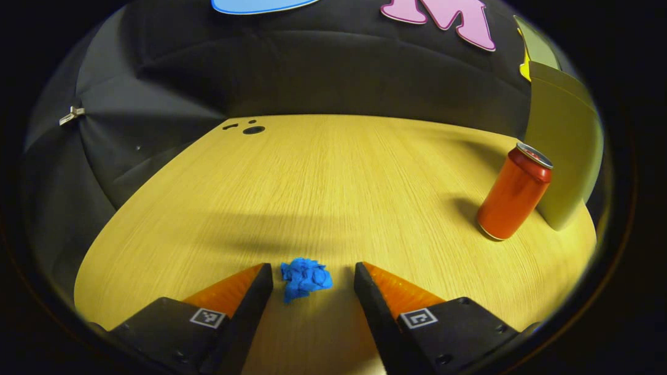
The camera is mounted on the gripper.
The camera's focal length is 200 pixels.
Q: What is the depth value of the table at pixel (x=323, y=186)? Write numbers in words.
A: nine inches
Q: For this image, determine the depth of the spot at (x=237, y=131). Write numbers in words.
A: sixteen inches
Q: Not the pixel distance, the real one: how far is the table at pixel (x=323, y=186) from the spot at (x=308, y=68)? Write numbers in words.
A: fourteen inches
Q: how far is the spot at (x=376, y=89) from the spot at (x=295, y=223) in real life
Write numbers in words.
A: seventeen inches
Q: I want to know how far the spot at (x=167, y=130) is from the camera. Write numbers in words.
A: fifteen inches
